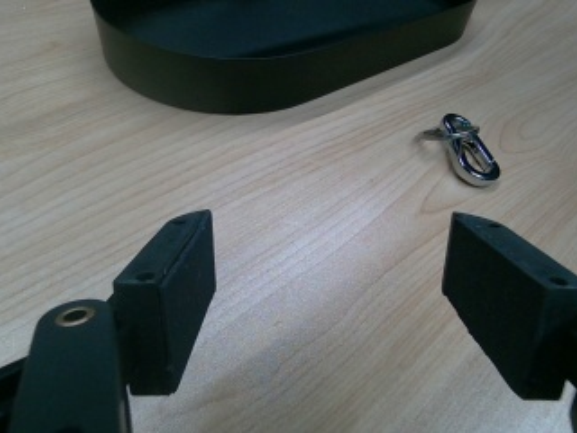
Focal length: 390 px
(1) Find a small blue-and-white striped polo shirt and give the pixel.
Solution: Not found.
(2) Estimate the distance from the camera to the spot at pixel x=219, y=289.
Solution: 138 mm.
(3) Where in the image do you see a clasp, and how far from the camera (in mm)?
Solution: x=467, y=152, 201 mm
